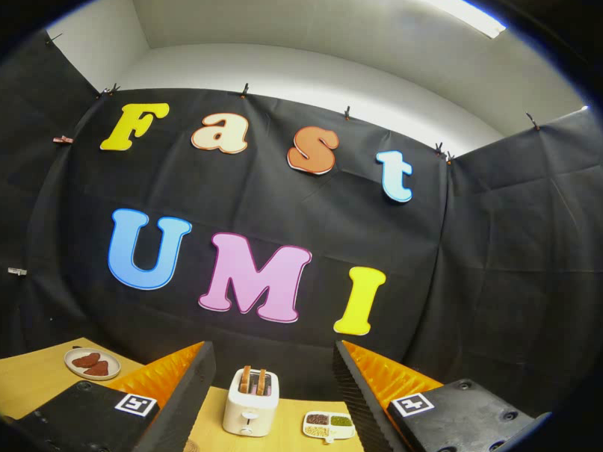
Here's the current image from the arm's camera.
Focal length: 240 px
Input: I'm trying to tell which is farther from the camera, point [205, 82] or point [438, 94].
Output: point [438, 94]
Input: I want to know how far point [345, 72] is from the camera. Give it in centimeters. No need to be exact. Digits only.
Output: 150
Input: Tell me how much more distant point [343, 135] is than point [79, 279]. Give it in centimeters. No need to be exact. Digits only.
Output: 36
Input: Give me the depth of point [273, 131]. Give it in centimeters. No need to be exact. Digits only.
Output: 96
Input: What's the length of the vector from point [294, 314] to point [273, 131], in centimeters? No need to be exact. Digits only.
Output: 83
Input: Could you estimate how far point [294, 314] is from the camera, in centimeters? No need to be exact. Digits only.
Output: 78
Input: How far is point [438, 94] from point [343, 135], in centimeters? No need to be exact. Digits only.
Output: 172
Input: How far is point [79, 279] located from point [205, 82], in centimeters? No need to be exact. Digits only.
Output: 142
